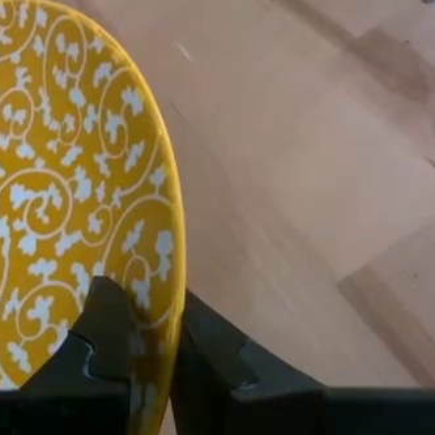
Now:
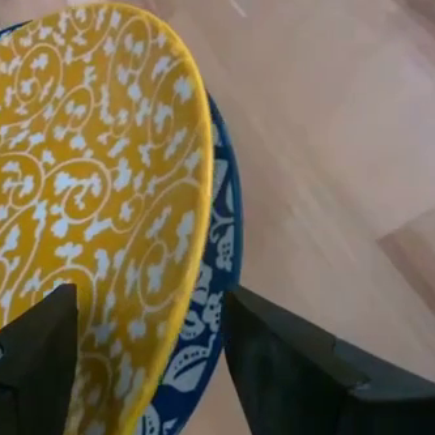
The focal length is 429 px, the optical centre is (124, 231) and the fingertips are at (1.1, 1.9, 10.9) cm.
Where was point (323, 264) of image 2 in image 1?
[282, 310]
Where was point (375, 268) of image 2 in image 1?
[335, 311]
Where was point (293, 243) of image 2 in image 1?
[253, 289]
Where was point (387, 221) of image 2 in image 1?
[343, 264]
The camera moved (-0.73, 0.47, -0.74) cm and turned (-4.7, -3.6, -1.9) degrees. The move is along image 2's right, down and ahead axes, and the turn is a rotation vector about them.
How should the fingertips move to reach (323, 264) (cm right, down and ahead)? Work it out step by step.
In image 1: (282, 310)
Lens distortion: small
With the camera's turn undone = (282, 310) rotated by (4.7, 3.6, 1.9) degrees = (309, 281)
Parallax in y = 281 − 264 = 17 px
Pixels from centre = 281 − 231 = 50 px
Depth = (focal length × move down − pixels from centre × move ahead) ÷ parallax = (429 × 0.47 − 50 × (-0.74)) ÷ 17 = (201.63 − (-37)) ÷ 17 = 238.63 ÷ 17 = 14.0 cm
Right of the camera = (x − centre x) × depth ÷ focal length = (323 − 124) × 14.0 ÷ 429 = 6.5 cm
Down from the camera = (y − centre y) × depth ÷ focal length = (264 − 231) × 14.0 ÷ 429 = 1.1 cm
Offset = (right, down, depth) − fingertips = (6.5, 1.1, 14.0) − (1.1, 1.9, 10.9) = (5.4, -0.8, 3.1) cm
Would the fingertips close on that exact spot? no
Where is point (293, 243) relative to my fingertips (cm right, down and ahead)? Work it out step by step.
In image 1: (253, 289)
Lens distortion: small
With the camera's turn undone = (253, 289) rotated by (4.7, 3.6, 1.9) degrees = (280, 259)
Parallax in y = 259 − 243 = 16 px
Pixels from centre = 259 − 231 = 28 px
Depth = (focal length × move down − pixels from centre × move ahead) ÷ parallax = (429 × 0.47 − 28 × (-0.74)) ÷ 16 = (201.63 − (-20.72)) ÷ 16 = 222.35 ÷ 16 = 13.9 cm
Right of the camera = (x − centre x) × depth ÷ focal length = (293 − 124) × 13.9 ÷ 429 = 5.5 cm
Down from the camera = (y − centre y) × depth ÷ focal length = (243 − 231) × 13.9 ÷ 429 = 0.4 cm
Offset = (right, down, depth) − fingertips = (5.5, 0.4, 13.9) − (1.1, 1.9, 10.9) = (4.4, -1.5, 3.0) cm
Would the fingertips close on that exact spot? no
